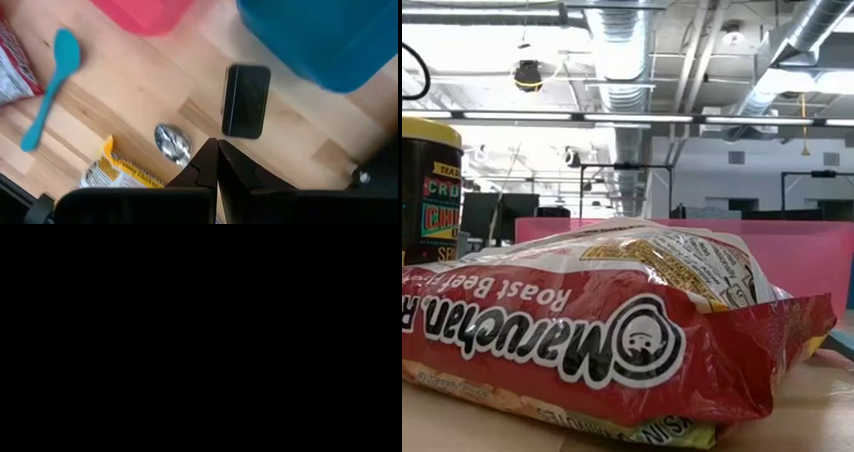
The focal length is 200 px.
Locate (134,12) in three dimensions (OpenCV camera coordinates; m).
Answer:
(-0.074, -0.115, 0.228)

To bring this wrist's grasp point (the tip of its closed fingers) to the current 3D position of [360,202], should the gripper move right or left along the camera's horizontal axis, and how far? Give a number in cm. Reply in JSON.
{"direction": "right", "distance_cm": 1.8}

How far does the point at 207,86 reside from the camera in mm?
237

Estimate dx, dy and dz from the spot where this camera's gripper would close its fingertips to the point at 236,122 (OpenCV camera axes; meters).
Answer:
(0.020, -0.012, 0.051)

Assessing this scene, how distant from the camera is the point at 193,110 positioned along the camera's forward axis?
244 millimetres

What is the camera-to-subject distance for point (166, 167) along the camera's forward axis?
0.26 meters

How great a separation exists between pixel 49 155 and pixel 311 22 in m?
0.36

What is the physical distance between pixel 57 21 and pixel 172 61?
5.79 inches

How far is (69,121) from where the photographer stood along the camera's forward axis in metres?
0.26

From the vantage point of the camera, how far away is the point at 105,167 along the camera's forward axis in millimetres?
237

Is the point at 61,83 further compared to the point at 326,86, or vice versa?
the point at 61,83

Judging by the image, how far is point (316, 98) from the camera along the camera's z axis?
0.23m

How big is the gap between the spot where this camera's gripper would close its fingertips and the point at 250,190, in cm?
5.2

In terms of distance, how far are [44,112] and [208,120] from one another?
0.21m

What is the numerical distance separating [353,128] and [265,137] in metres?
0.10

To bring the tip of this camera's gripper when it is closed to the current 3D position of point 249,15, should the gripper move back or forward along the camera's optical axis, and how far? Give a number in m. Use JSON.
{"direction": "forward", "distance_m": 0.056}

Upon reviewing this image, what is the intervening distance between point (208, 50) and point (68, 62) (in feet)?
0.55

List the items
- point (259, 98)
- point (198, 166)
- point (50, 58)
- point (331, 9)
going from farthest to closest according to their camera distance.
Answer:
1. point (50, 58)
2. point (331, 9)
3. point (259, 98)
4. point (198, 166)

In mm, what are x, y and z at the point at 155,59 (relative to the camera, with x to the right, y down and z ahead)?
(-51, -63, 237)

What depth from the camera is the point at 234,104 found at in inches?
6.21

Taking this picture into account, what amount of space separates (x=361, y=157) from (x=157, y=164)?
24.8 cm

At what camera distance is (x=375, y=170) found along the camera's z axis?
0.703 ft

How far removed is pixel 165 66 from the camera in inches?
9.34

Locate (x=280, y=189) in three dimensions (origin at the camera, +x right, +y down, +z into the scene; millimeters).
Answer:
(23, 21, 57)

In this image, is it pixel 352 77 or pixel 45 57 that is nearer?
pixel 352 77

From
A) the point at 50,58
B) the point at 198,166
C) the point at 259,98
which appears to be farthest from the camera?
the point at 50,58

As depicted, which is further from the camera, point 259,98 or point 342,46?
point 342,46
